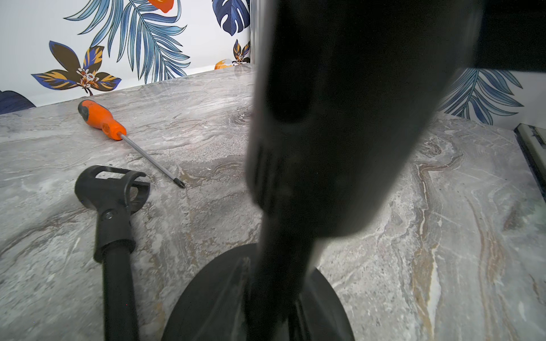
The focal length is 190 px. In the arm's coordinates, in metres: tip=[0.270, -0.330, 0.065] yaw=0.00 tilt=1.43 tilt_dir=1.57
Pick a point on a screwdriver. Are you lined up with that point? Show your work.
Screwdriver: pixel (97, 116)
Where the gripper would land if lowered vertically: (269, 269)
Error right in the picture ≈ -0.246 m
Error up in the picture ≈ 0.210 m
Picture right, in the arm's axes = (cos(yaw), sin(yaw)) = (cos(0.00), sin(0.00)) = (1.000, 0.000)
Picture up, in the arm's axes = (-sin(yaw), cos(yaw)) = (0.000, 1.000)
Move = error right × picture right + error up × picture up = -0.246 × (1.000, 0.000) + 0.210 × (0.000, 1.000) = (-0.246, 0.210) m
Target = tip + move = (0.270, -0.330) + (-0.246, 0.210) = (0.024, -0.120) m
Distance to move = √((-0.246)² + 0.210²) = 0.323 m
Lined up (within 0.02 m)? 0.323 ≥ 0.02, so no
